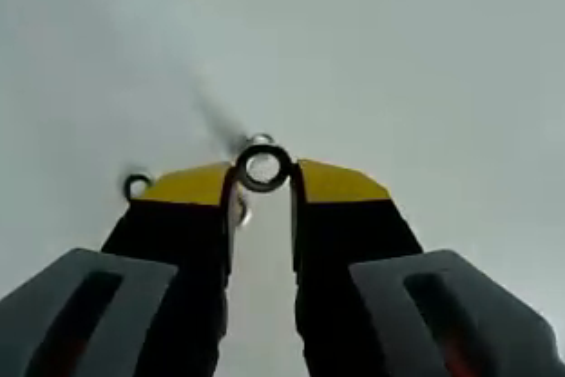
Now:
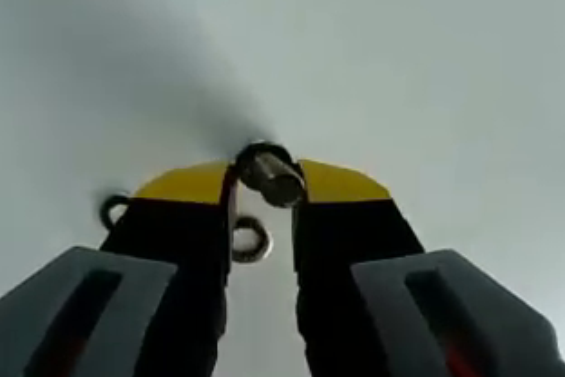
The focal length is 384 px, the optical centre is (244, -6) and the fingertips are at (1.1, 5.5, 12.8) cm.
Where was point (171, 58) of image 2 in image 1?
[183, 75]
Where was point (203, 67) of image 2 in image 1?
[212, 83]
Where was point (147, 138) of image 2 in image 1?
[162, 131]
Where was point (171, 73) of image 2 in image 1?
[183, 85]
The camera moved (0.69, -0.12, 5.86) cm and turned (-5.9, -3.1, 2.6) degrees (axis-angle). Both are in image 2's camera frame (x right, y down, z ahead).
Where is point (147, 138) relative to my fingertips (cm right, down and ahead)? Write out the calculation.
Match in image 1: (162, 131)
Lens distortion: significant, but it mostly cancels in the depth
Without the rotation = (162, 131) rotated by (5.9, 3.1, -2.6) degrees = (191, 90)
Disparity in y = 90 − 138 = -48 px
Pixels from centre = 90 − (-6) = 96 px
Depth = (focal length × move down − pixels from centre × move ahead) / disparity = (384 × (-0.12) − 96 × 5.86) / (-48) = (-46.08 − 562.56) / (-48) = -608.64 / (-48) = 12.7 cm
Right of the camera ≈ -3.5 cm
Down from the camera ≈ 5.1 cm
Offset = (right, down, depth) − fingertips = (-3.5, 5.1, 12.7) − (1.1, 5.5, 12.8) = (-4.6, -0.4, -0.1) cm
Between the fingers? maybe
